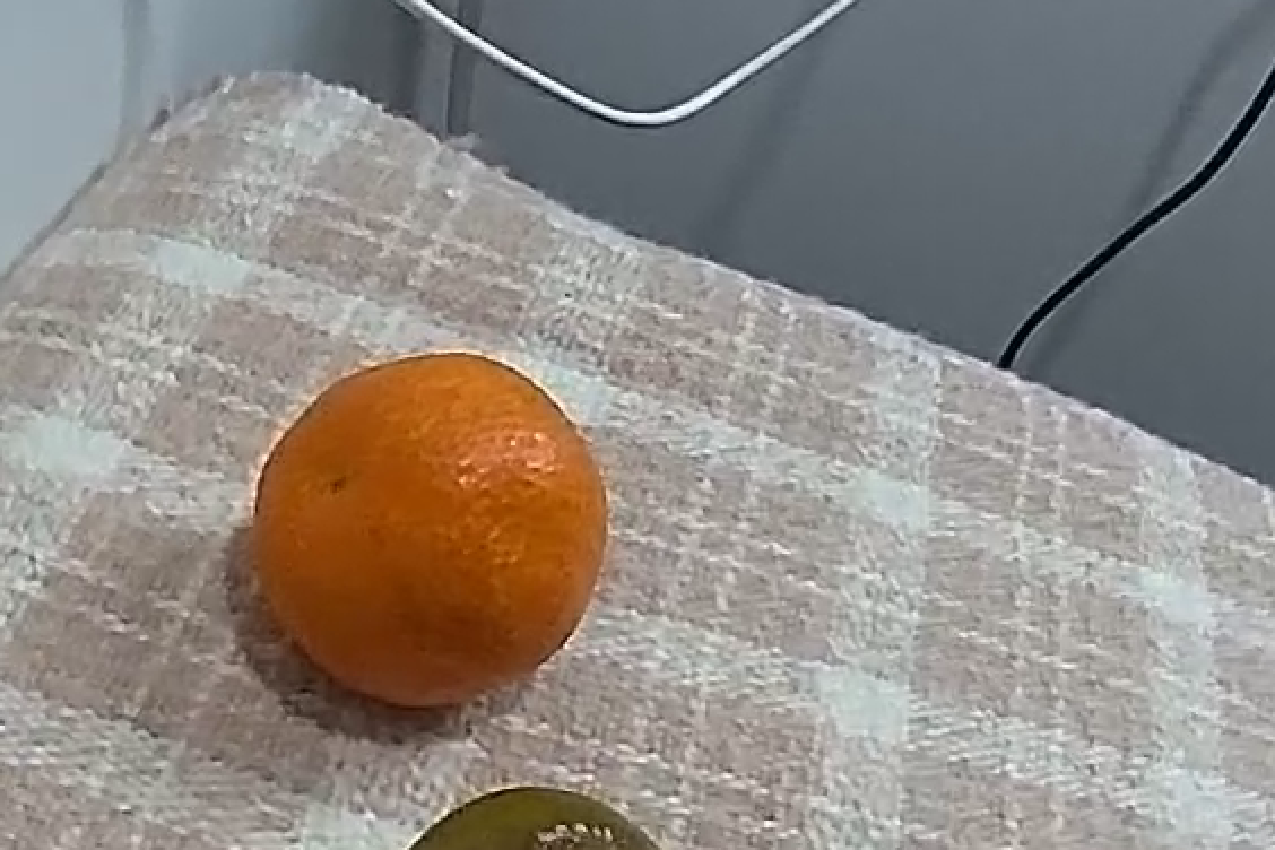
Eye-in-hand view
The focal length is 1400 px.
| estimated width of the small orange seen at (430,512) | 4 centimeters |
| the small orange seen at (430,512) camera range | 13 centimeters |
